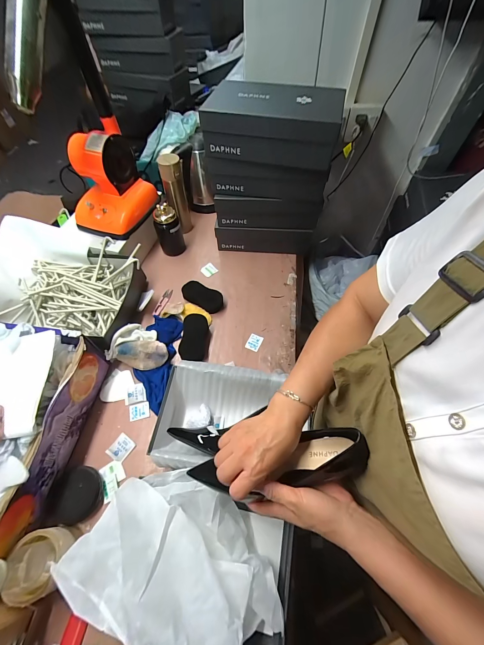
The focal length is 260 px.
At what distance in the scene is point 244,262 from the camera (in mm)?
867

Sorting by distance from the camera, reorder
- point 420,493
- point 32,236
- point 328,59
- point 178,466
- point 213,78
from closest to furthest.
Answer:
point 420,493 → point 178,466 → point 328,59 → point 32,236 → point 213,78

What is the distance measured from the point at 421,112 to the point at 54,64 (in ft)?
3.490

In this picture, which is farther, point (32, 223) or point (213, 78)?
point (213, 78)

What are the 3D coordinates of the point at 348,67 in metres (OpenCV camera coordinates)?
(0.271, -0.647, 0.665)

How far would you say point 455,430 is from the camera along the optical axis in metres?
0.200

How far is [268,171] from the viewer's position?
63.0cm

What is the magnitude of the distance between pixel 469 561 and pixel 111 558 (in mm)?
449

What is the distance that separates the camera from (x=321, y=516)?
298 mm

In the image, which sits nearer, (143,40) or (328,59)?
(328,59)

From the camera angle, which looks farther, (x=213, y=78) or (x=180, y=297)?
(x=213, y=78)

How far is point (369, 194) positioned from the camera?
92.5 cm

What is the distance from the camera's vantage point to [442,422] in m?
0.209

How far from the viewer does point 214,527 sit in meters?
0.433

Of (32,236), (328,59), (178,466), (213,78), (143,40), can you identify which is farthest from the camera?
(213,78)

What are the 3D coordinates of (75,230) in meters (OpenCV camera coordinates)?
(-0.477, -0.264, 0.752)

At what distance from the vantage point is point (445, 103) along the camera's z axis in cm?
71.5

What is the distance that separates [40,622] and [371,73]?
53.97 inches

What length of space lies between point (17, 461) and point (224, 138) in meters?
0.735

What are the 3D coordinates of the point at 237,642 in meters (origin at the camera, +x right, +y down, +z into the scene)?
(-0.006, 0.432, 0.354)

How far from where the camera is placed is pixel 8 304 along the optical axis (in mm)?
645

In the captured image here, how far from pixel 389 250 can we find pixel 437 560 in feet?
1.002

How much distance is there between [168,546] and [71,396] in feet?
1.064
